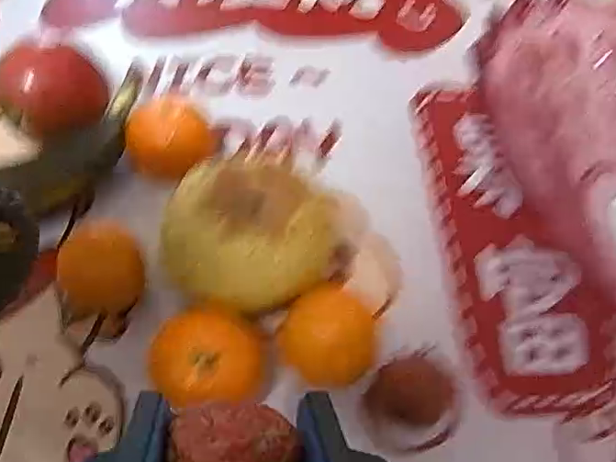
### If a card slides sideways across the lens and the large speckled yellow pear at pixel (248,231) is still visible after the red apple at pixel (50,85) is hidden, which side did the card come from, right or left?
left

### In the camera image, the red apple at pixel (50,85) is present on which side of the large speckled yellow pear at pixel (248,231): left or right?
left

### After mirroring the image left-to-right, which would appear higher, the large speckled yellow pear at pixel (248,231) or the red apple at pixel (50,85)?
the red apple

